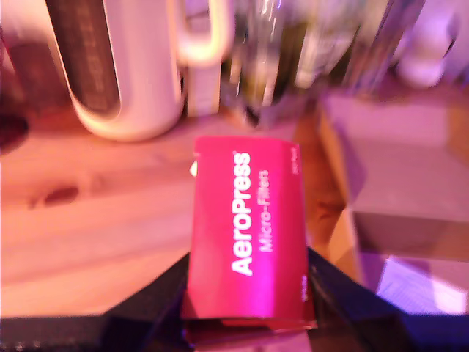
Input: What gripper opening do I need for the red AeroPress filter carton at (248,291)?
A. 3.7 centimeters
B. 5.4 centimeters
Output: A
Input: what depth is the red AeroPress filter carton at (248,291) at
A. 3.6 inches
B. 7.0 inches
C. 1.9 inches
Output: A
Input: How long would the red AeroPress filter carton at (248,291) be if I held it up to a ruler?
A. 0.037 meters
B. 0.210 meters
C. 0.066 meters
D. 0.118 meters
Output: C
